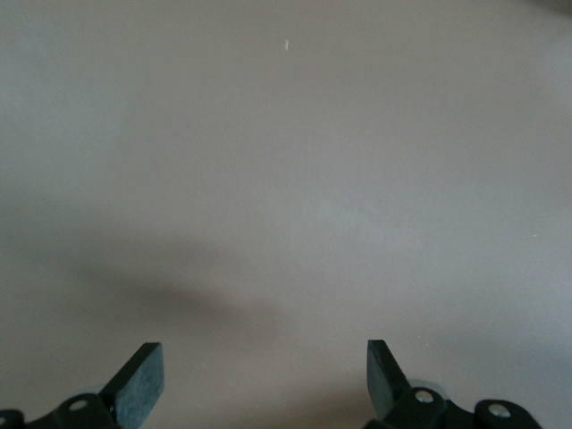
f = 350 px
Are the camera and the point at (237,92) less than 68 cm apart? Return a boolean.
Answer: True
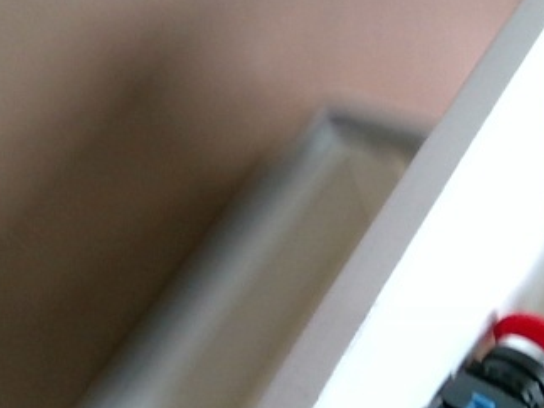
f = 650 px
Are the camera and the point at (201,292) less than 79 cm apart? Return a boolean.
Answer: True
